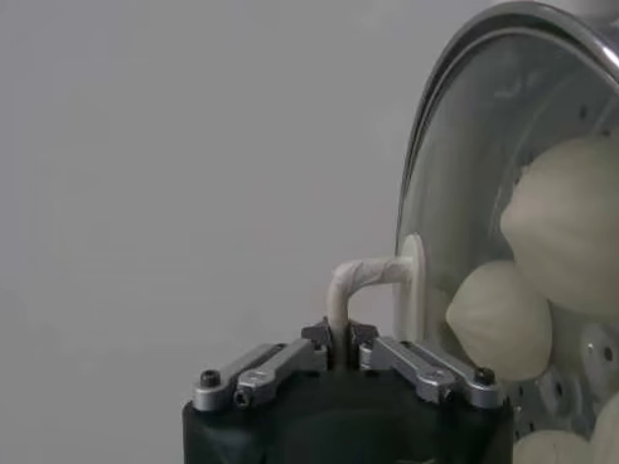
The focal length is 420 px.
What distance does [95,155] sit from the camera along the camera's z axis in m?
0.504

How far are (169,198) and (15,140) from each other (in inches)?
7.64

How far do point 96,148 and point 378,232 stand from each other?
36.4cm

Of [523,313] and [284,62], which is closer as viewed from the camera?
[523,313]

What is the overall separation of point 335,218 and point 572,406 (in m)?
0.344

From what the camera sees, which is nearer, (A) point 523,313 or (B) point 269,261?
(A) point 523,313

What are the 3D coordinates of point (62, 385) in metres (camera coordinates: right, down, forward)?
(-0.307, 0.190, 0.512)

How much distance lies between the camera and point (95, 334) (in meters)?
0.513

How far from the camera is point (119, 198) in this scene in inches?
19.99

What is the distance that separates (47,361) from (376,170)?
0.473 m

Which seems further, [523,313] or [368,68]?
[368,68]

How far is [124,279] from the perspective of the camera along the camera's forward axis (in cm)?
51.3

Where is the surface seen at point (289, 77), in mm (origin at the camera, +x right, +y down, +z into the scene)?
(-25, -191, 514)

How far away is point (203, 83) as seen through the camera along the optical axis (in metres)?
0.508

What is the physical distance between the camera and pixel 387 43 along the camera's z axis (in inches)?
20.19

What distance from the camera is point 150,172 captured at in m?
0.509

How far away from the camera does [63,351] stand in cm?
51.0

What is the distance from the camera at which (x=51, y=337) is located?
0.509 meters

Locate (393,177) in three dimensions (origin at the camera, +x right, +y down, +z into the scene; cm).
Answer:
(10.8, -7.0, 52.9)

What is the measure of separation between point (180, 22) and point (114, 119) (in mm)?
143

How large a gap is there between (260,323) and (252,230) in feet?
0.389
